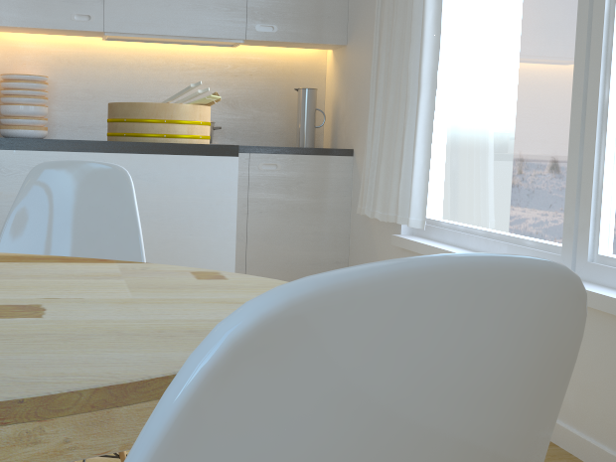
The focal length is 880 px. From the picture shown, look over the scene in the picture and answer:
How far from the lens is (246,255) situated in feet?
16.1

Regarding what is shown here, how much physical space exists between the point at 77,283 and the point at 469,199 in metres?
2.71

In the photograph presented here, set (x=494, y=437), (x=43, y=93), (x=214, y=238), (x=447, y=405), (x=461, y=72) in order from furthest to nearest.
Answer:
(x=43, y=93)
(x=461, y=72)
(x=214, y=238)
(x=494, y=437)
(x=447, y=405)

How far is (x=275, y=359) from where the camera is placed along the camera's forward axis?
1.16 feet

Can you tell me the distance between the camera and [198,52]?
208 inches

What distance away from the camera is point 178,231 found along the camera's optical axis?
2.97 meters

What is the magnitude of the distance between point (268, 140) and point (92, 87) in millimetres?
1123

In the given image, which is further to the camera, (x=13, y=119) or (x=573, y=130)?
(x=13, y=119)

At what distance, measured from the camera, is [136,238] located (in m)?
2.06

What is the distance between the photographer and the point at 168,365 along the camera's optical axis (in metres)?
0.87

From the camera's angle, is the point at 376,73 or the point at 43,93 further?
the point at 43,93

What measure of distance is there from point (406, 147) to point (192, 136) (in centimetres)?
126

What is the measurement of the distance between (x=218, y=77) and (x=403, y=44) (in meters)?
1.60

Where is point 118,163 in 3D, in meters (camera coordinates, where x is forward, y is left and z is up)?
(2.89, 0.63, 0.23)

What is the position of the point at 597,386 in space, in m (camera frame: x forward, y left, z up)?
(2.79, -0.88, -0.48)

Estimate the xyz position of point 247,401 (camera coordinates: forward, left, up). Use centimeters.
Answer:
(35, 2, -7)

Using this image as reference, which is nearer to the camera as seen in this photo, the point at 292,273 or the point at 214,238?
the point at 214,238

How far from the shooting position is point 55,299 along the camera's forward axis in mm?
1198

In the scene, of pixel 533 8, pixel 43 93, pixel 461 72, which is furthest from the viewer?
pixel 43 93

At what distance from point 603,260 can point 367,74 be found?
2.21m

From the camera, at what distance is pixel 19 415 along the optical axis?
740mm

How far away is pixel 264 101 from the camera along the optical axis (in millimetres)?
5439

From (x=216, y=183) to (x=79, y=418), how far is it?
2240mm
